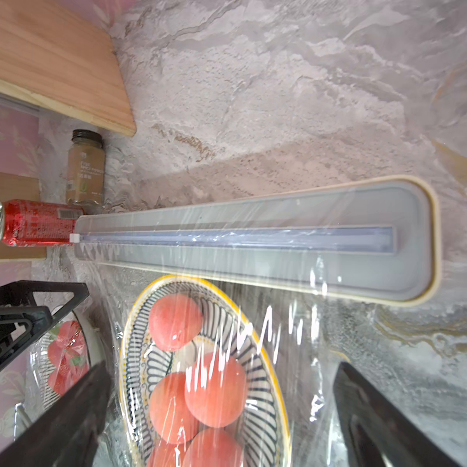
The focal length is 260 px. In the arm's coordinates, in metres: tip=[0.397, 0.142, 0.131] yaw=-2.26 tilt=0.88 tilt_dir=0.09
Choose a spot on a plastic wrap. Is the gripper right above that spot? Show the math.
Plastic wrap: at (174, 419)
Going straight down, the gripper lands at: (328, 322)
Gap right in the image ≈ -0.112 m
Gap up in the image ≈ -0.082 m
Image right, in the arm's axes = (cos(yaw), sin(yaw)) = (cos(-2.26), sin(-2.26)) = (-0.636, -0.772)
Image up, in the arm's axes = (-sin(yaw), cos(yaw)) = (0.772, -0.636)
Move = gap right * image right + gap up * image up = -0.112 * (-0.636, -0.772) + (-0.082) * (0.772, -0.636) = (0.008, 0.139) m
Goal = tip + move = (0.397, 0.142) + (0.008, 0.139) = (0.405, 0.281) m
Distance to move = sqrt(0.008^2 + 0.139^2) = 0.139 m
Lined up (within 0.02 m)? 0.139 >= 0.02, so no
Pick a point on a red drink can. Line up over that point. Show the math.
Red drink can: at (29, 222)
Going straight down, the gripper lands at: (328, 322)
Gap right in the image ≈ -0.387 m
Gap up in the image ≈ 0.089 m
Image right, in the arm's axes = (cos(yaw), sin(yaw)) = (cos(-2.26), sin(-2.26)) = (-0.636, -0.772)
Image up, in the arm's axes = (-sin(yaw), cos(yaw)) = (0.772, -0.636)
Move = gap right * image right + gap up * image up = -0.387 * (-0.636, -0.772) + 0.089 * (0.772, -0.636) = (0.315, 0.242) m
Goal = tip + move = (0.397, 0.142) + (0.315, 0.242) = (0.712, 0.384) m
Distance to move = sqrt(0.315^2 + 0.242^2) = 0.397 m
Lined up before the move (within 0.02 m)? 0.397 >= 0.02, so no
